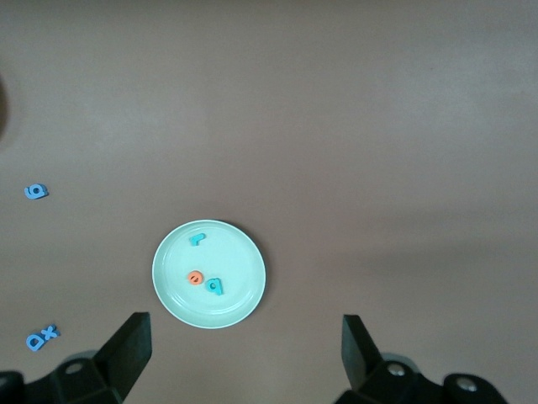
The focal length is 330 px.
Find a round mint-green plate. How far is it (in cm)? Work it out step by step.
Location: (227, 256)
Edge pixels: (152, 273), (265, 273)
Span in the image = 265 - 152 = 113 px
True span ≈ 19.7 cm
Depth = focal length · true span / span in the image = 330 · 19.7 / 113 = 57.5 cm
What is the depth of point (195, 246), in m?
0.57
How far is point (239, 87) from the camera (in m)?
0.54
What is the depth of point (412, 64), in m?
0.53
